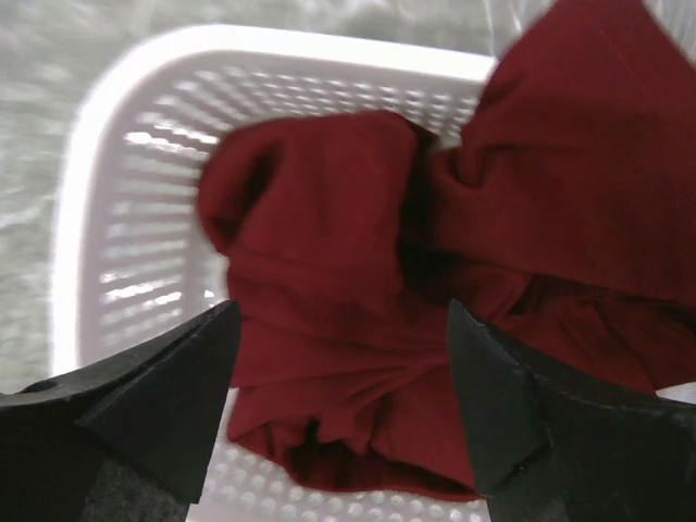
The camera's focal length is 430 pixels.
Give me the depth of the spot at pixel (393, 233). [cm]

17.2 cm.

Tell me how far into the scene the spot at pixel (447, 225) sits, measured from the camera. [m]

0.190 m.

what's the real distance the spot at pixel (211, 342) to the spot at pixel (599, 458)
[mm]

98 mm.

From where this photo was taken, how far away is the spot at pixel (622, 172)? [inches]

6.7 in.

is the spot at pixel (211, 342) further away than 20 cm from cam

No.

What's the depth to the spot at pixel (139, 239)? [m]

0.224 m.

